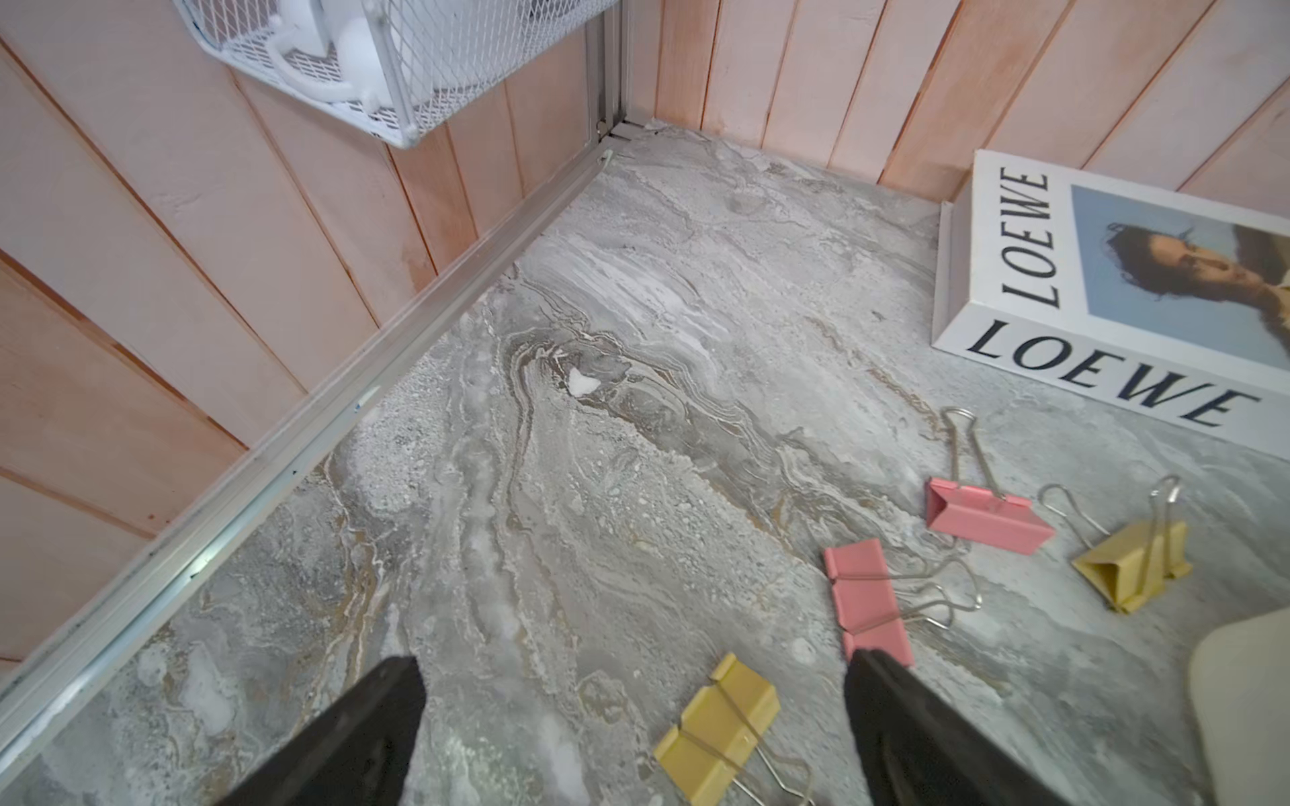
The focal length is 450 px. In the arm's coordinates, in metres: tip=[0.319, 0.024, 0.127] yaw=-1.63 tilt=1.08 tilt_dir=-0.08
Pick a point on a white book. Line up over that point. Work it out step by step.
White book: at (1112, 289)
Where the gripper would land: (628, 708)
Error right in the image ~ 0.295 m
Error up in the image ~ 0.200 m
Image right, in the arm's axes = (cos(yaw), sin(yaw)) = (cos(-1.63), sin(-1.63)) = (-0.059, -0.998)
Image up, in the arm's axes = (-sin(yaw), cos(yaw)) = (0.998, -0.059)
Move = error right * image right + error up * image up = 0.295 * (-0.059, -0.998) + 0.200 * (0.998, -0.059) = (0.182, -0.306) m
New position = tip + move = (0.319, 0.024) + (0.182, -0.306) = (0.501, -0.282) m
Distance to move = sqrt(0.182**2 + (-0.306)**2) = 0.356 m
Lined up to begin with (within 0.02 m)? 0.356 >= 0.02, so no
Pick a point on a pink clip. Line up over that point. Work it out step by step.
Pink clip: at (974, 513)
Where the gripper would land: (628, 708)
Error right in the image ~ 0.173 m
Error up in the image ~ 0.075 m
Image right, in the arm's axes = (cos(yaw), sin(yaw)) = (cos(-1.63), sin(-1.63)) = (-0.059, -0.998)
Image up, in the arm's axes = (-sin(yaw), cos(yaw)) = (0.998, -0.059)
Move = error right * image right + error up * image up = 0.173 * (-0.059, -0.998) + 0.075 * (0.998, -0.059) = (0.065, -0.177) m
New position = tip + move = (0.319, 0.024) + (0.065, -0.177) = (0.384, -0.153) m
Distance to move = sqrt(0.065**2 + (-0.177)**2) = 0.189 m
Lined up to begin with (within 0.02 m)? 0.189 >= 0.02, so no
